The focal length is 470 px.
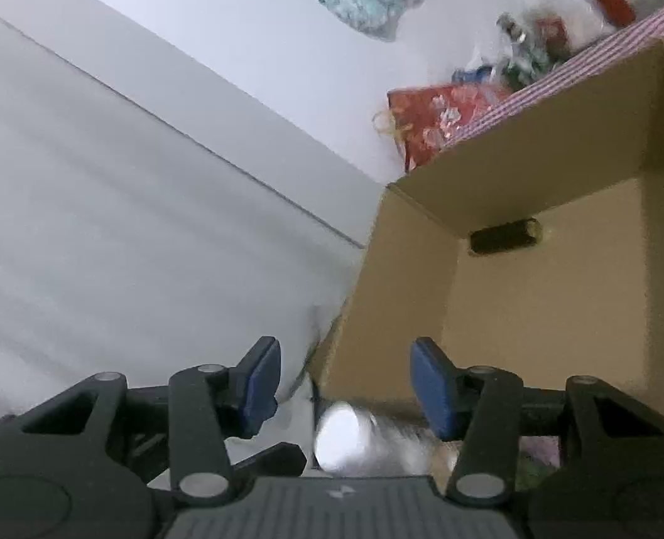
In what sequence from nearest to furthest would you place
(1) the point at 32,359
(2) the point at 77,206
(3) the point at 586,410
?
(3) the point at 586,410 < (1) the point at 32,359 < (2) the point at 77,206

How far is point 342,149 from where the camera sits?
123.4cm

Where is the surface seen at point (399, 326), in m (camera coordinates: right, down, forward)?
(0.068, 0.058, 0.469)

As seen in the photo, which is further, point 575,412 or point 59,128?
point 59,128

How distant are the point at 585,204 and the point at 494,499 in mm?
410

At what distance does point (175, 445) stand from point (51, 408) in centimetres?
2.9

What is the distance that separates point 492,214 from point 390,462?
276 mm

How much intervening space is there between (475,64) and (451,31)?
139 mm

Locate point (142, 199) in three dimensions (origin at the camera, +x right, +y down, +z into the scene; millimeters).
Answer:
(-533, -193, 1231)

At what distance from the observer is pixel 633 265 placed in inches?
12.68

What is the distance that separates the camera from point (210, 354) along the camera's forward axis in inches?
49.40

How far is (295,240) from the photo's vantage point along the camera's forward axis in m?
1.49

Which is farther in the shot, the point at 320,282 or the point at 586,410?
the point at 320,282

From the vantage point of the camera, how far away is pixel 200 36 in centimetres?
108.7

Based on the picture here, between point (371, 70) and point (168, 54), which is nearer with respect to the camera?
point (168, 54)

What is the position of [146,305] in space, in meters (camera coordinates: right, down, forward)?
(-0.493, 0.100, 1.171)

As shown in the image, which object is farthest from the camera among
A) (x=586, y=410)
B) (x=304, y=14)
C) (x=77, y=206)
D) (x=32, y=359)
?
(x=304, y=14)

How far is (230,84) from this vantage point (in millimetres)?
1126

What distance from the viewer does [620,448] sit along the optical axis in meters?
0.06

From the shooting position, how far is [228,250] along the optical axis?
1351 millimetres

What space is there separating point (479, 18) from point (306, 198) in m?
0.84

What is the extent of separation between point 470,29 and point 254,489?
1.63 meters

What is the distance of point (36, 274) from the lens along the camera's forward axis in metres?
1.00
